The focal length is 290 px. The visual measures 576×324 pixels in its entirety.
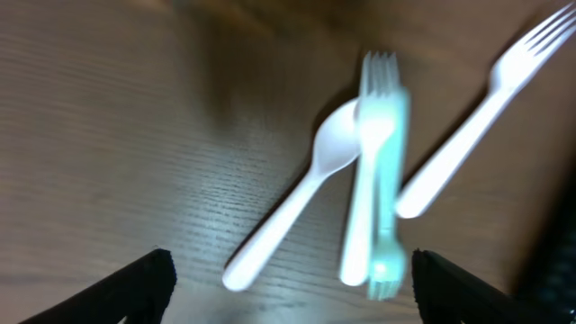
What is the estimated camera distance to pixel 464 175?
8.30 inches

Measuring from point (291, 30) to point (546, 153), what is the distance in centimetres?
20.6

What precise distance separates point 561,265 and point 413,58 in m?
0.183

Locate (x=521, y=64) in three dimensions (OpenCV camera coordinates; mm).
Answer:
(154, -65, 192)

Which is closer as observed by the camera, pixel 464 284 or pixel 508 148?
pixel 464 284

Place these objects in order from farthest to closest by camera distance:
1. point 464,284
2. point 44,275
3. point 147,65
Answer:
point 44,275
point 147,65
point 464,284

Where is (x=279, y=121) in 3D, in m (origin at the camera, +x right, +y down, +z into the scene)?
(-0.007, -0.026, 0.189)

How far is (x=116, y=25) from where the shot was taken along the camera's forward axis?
6.58 inches

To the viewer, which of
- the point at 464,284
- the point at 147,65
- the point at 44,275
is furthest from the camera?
the point at 44,275

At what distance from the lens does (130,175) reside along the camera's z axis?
187mm

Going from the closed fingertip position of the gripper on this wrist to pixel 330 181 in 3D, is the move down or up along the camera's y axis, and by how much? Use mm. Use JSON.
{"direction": "up", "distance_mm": 21}

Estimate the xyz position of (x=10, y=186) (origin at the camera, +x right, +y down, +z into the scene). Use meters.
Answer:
(-0.175, 0.015, 0.181)

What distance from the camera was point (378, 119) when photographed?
7.03 inches

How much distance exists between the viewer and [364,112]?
17.7cm

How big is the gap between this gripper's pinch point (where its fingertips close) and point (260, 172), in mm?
105

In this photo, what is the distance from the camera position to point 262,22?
0.175 metres

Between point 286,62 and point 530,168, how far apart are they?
0.643 ft

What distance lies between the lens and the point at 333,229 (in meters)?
0.210

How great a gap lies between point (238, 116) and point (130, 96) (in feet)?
0.218

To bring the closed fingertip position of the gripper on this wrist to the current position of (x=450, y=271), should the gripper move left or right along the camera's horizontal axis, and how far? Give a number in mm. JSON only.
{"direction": "right", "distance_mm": 42}

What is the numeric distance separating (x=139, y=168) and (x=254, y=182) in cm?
7.4

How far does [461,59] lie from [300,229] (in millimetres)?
157

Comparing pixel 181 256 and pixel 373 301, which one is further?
pixel 373 301

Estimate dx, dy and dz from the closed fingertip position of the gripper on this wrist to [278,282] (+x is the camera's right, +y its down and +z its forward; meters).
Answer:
(-0.007, 0.055, 0.120)

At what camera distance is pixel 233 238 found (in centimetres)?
20.4

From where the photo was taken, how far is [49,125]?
17.6 cm
